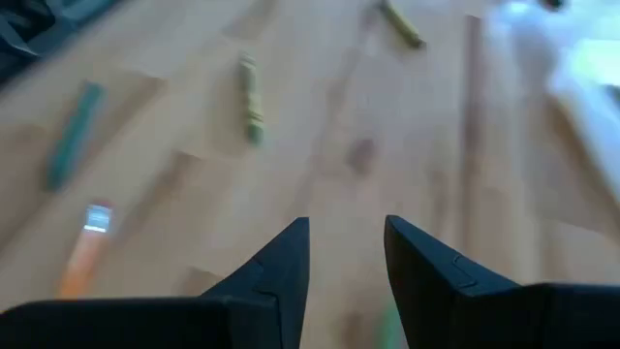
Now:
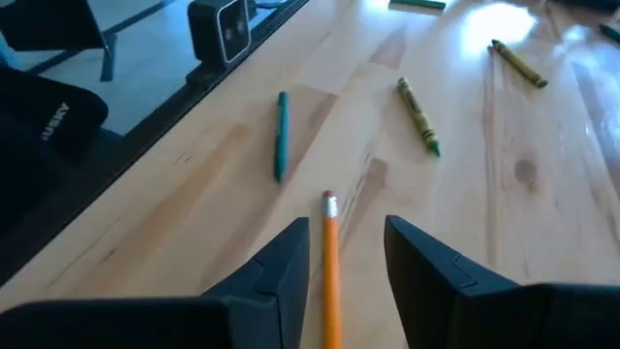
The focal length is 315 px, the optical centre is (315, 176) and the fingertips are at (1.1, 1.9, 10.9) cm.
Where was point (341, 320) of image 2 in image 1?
out of view
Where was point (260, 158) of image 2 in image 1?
[41, 164]
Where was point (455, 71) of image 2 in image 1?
[321, 36]
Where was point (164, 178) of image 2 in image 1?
out of view
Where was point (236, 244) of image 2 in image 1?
out of view
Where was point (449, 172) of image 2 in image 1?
[267, 160]
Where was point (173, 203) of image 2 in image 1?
out of view
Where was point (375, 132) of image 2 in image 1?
[194, 120]
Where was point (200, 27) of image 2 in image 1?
out of view
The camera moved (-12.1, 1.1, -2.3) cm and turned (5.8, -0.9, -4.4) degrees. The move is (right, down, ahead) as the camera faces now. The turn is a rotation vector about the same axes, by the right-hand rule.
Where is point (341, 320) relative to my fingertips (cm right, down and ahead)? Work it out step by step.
Match in image 1: out of view, so can't triangulate
Depth by eye: about 14.8 cm
Right of the camera = (x - centre x) * depth / focal length = (341 - 315) * 14.8 / 315 = 1.2 cm
Down from the camera = (y - centre y) * depth / focal length = (320 - 176) * 14.8 / 315 = 6.8 cm
Offset = (right, down, depth) - fingertips = (1.2, 6.8, 14.8) - (1.1, 1.9, 10.9) = (0.1, 4.9, 3.9) cm
Between the fingers? no
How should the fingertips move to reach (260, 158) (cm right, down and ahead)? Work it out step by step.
Match in image 1: (41, 164)
Lens distortion: small
Without the rotation = (41, 164) rotated by (-5.8, 0.9, 4.4) degrees = (51, 175)
Parallax in x = 51 - 260 = -209 px
Pixels from centre = 51 - 315 = -264 px
Depth = (focal length * move right - pixels from centre * move ahead) / parallax = (315 * (-12.1) - (-264) * (-2.3)) / (-209) = (-3811.5 - 607.2) / (-209) = -4418.7 / (-209) = 21.1 cm
Right of the camera = (x - centre x) * depth / focal length = (260 - 315) * 21.1 / 315 = -3.7 cm
Down from the camera = (y - centre y) * depth / focal length = (158 - 176) * 21.1 / 315 = -1.2 cm
Offset = (right, down, depth) - fingertips = (-3.7, -1.2, 21.1) - (1.1, 1.9, 10.9) = (-4.8, -3.1, 10.2) cm
Between the fingers? no
